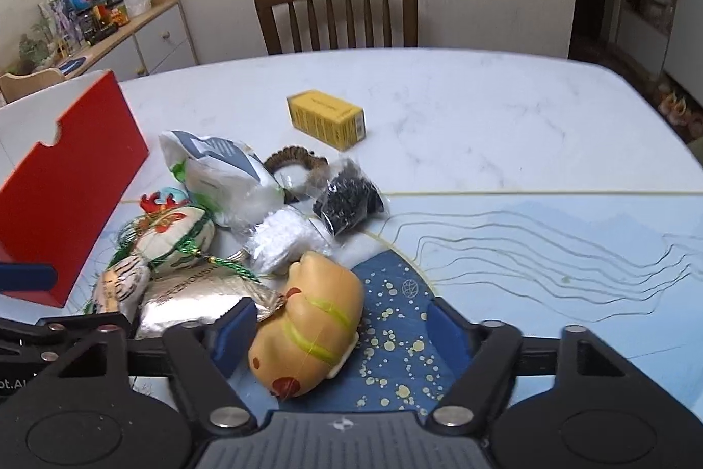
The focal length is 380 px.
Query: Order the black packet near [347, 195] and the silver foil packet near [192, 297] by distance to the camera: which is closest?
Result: silver foil packet
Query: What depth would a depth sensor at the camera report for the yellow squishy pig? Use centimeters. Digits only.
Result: 17.3
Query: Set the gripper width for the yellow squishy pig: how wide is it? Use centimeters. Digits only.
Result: 4.3
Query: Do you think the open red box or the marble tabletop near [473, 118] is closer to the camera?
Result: open red box
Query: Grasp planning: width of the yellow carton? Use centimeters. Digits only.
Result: 4.3
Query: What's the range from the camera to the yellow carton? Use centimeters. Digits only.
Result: 32.5
